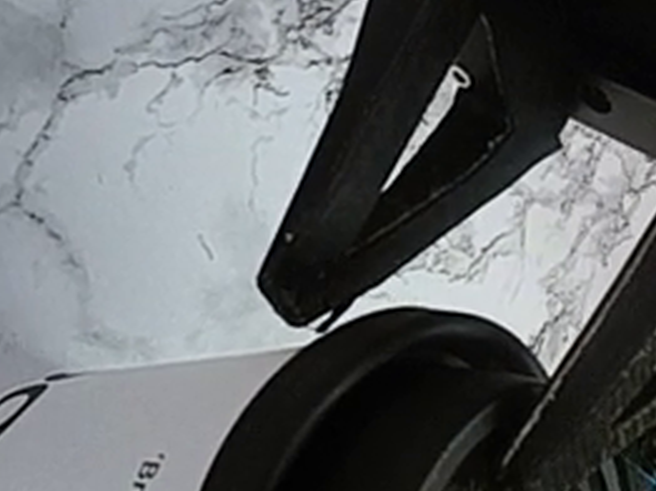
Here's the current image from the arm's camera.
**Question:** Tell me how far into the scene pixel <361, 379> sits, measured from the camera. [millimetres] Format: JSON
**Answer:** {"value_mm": 99}

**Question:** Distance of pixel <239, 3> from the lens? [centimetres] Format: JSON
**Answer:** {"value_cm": 24.6}

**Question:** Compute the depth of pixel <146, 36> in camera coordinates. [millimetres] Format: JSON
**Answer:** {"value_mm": 220}

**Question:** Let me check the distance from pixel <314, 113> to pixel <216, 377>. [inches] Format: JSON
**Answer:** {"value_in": 6.3}

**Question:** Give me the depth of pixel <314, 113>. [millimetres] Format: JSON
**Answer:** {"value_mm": 267}

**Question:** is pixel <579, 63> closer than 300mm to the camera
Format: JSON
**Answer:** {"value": true}

